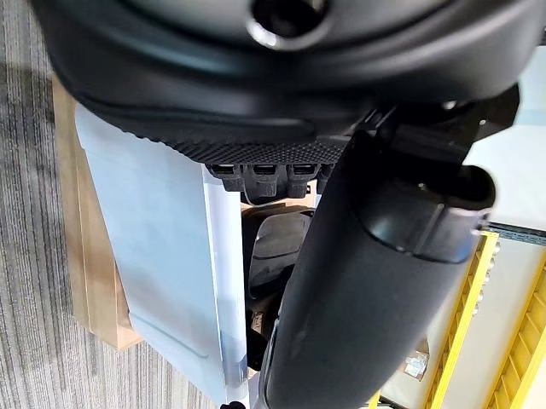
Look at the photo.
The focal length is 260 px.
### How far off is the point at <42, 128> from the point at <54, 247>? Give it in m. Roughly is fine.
Straight line: 0.22 m.

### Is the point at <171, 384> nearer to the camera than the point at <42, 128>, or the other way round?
Should be the point at <42, 128>.

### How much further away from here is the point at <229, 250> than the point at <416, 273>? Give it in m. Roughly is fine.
0.20 m.

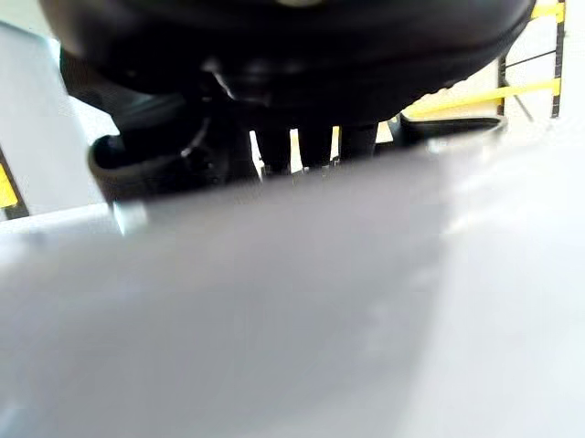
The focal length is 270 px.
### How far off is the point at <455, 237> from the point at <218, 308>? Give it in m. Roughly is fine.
Straight line: 0.07 m.

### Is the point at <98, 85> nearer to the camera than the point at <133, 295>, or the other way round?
Should be the point at <98, 85>.

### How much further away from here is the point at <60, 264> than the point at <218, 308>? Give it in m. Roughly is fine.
0.04 m.

